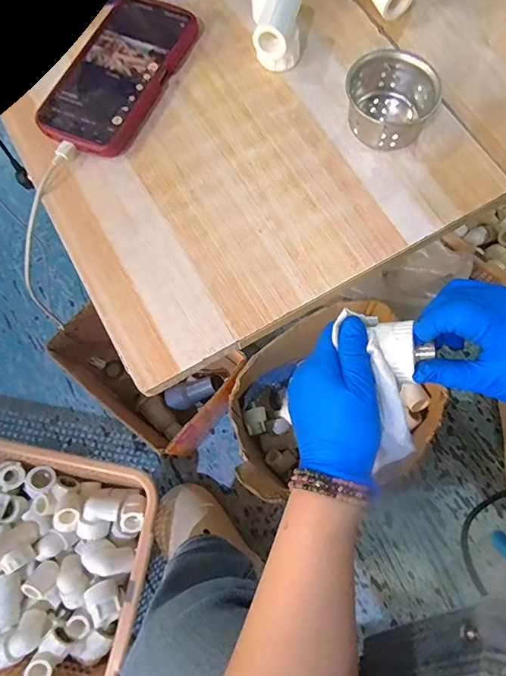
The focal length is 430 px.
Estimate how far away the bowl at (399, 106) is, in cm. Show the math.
Endpoints: (392, 48), (392, 150)
Physical span ≈ 8.6 cm
Apparent span = 150 − 48 = 102 px
Distance = focal length × physical span / apparent span = 430 × 8.6 / 102 = 36.3 cm
